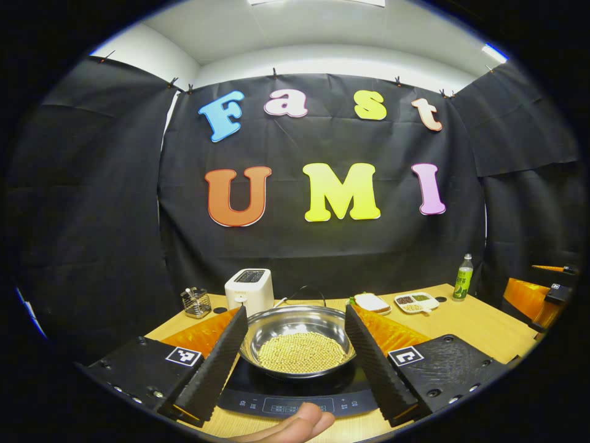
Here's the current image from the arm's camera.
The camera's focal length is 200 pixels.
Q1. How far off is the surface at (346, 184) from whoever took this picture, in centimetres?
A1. 85 centimetres

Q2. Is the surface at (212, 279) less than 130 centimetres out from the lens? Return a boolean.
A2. True

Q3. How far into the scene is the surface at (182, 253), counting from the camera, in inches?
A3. 32 inches

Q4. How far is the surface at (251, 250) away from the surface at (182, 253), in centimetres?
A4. 35 centimetres

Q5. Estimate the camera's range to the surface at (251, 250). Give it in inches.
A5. 33 inches

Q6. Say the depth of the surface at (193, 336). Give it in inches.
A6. 3 inches

